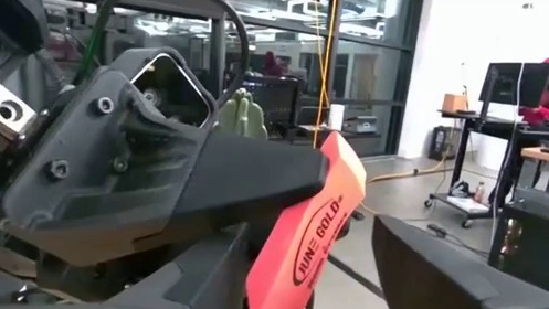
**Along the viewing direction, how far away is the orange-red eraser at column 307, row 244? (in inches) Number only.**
3.8

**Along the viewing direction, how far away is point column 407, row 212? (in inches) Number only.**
132.3

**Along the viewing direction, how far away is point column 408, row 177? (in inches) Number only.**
177.1

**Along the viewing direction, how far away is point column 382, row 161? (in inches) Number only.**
197.6

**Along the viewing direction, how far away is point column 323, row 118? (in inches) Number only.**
118.7

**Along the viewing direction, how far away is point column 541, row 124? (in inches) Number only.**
104.0

